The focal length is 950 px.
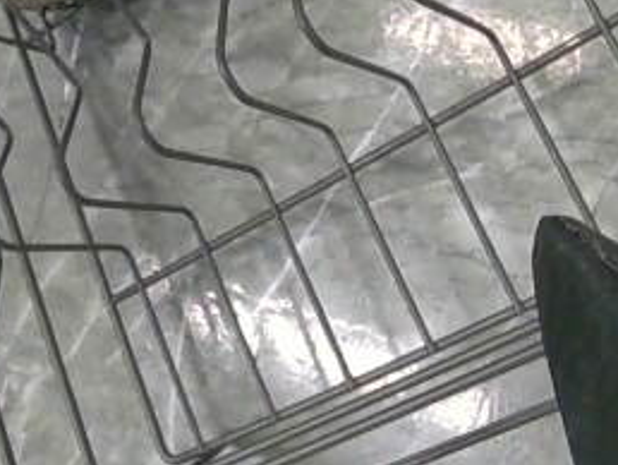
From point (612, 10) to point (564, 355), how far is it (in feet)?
0.612

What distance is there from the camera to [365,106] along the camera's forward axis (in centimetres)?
32.7

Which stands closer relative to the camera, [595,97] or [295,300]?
[595,97]

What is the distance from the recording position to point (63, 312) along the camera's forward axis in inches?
15.13

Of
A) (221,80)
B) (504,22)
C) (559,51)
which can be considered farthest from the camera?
(221,80)

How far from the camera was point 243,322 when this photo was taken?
34.9 centimetres

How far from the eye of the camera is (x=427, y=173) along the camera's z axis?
0.318 metres

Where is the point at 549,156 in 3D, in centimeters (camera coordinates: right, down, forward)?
(7.7, -2.4, 30.0)

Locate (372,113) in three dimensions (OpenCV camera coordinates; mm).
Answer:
(22, -41, 326)

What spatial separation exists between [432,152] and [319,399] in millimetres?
94

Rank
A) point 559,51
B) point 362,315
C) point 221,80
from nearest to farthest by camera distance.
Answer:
point 559,51 < point 362,315 < point 221,80

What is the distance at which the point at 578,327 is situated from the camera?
0.130 m

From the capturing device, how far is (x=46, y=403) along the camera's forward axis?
388 mm

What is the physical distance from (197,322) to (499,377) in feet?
0.373

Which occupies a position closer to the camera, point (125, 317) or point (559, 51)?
point (559, 51)

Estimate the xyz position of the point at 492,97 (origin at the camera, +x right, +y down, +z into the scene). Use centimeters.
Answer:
(6.0, -4.5, 30.8)

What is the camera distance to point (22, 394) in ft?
1.291

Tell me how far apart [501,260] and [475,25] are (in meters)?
0.077

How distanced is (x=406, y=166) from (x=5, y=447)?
199 millimetres

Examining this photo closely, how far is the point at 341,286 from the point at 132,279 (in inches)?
3.48

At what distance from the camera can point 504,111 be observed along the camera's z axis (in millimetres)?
306

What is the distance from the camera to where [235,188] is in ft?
1.148

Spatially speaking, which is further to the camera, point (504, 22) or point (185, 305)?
point (185, 305)
